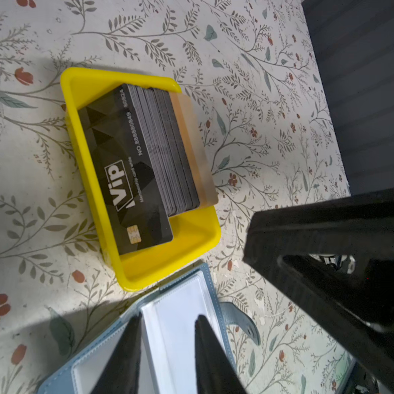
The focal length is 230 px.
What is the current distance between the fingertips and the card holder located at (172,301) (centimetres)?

About 9.5 centimetres.

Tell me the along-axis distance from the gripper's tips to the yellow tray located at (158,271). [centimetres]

About 4.9 centimetres.

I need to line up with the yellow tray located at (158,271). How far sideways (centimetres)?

Left: 0.5 centimetres.

